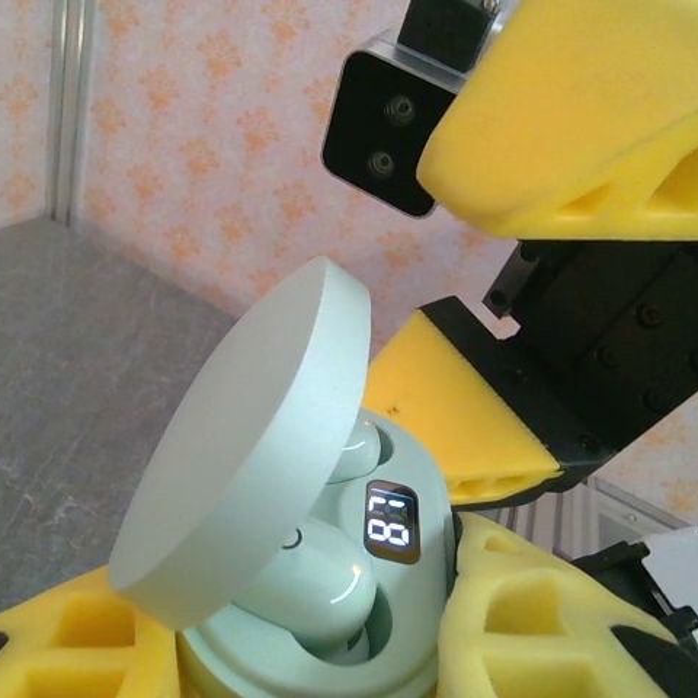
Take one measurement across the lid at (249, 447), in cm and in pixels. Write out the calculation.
Physical size ≈ 4.7 cm
Opposite edges: (153, 614), (350, 276)
Size in pixels = √((350 − 153)² + (614 − 276)²) = 391 px
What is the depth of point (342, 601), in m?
0.07
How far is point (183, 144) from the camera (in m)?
0.73
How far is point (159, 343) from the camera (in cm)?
65.4
